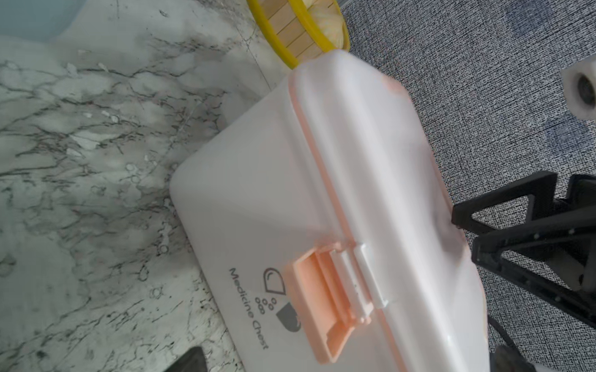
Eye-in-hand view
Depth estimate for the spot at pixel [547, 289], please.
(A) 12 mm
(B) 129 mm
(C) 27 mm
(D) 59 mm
B
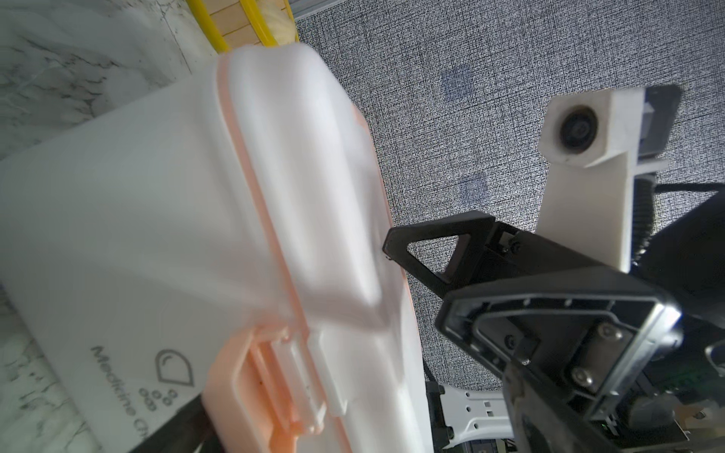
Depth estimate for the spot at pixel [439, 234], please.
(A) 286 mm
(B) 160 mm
B
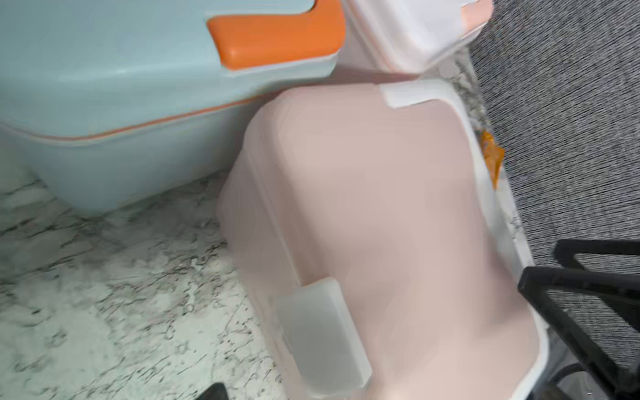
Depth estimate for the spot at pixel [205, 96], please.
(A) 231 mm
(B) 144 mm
B
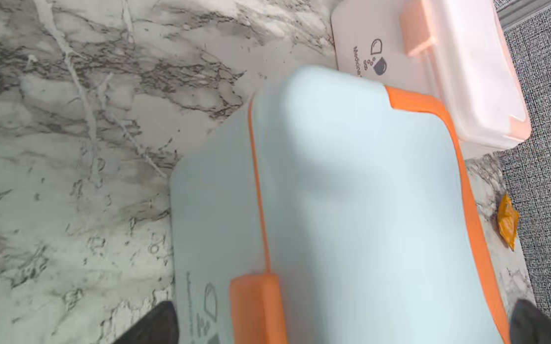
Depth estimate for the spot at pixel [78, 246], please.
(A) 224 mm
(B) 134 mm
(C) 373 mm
A
